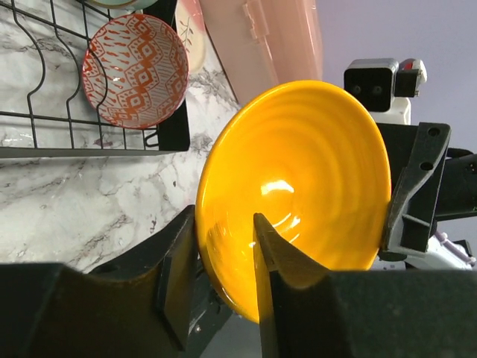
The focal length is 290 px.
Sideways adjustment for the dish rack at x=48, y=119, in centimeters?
left by 17
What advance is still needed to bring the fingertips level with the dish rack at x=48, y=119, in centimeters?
13
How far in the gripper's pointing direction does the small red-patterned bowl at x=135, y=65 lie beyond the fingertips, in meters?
0.24
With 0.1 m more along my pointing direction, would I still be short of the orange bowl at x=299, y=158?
no
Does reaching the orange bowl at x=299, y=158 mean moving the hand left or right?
right
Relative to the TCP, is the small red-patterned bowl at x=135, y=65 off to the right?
no
